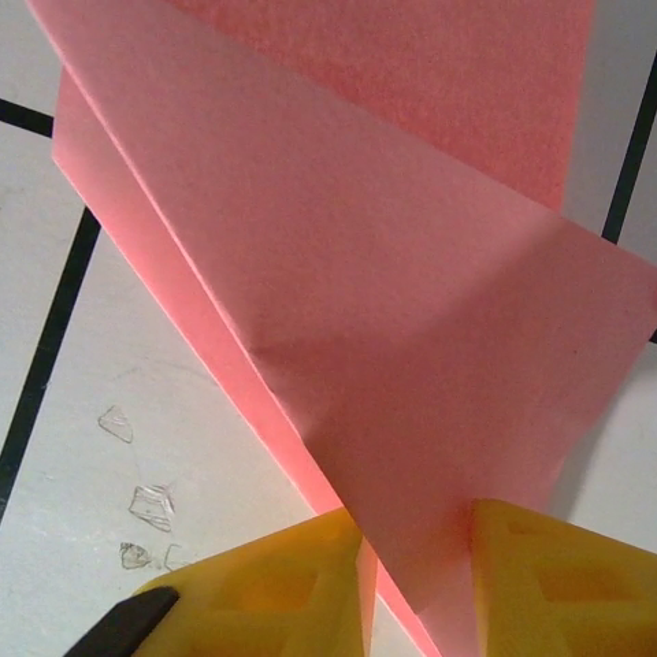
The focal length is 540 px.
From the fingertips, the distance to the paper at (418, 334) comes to 1.4 in.
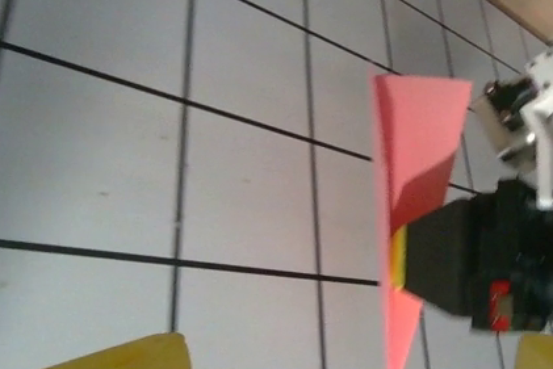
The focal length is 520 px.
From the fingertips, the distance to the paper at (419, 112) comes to 8.5 in.
